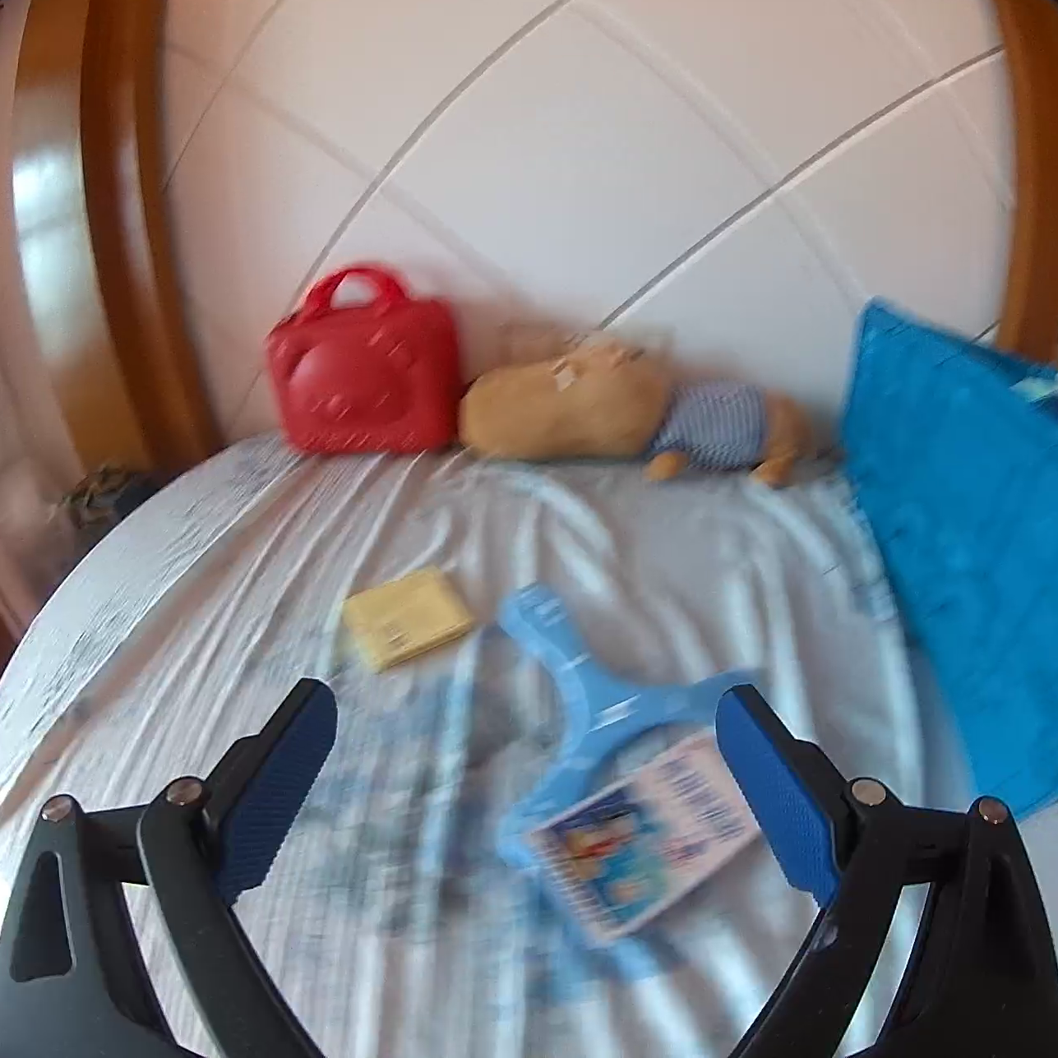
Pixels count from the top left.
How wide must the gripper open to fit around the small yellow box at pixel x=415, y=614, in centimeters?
11.0 centimeters
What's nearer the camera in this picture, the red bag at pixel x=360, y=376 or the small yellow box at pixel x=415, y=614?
the small yellow box
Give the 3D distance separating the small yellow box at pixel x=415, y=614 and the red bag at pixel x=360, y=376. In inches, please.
14.2 inches
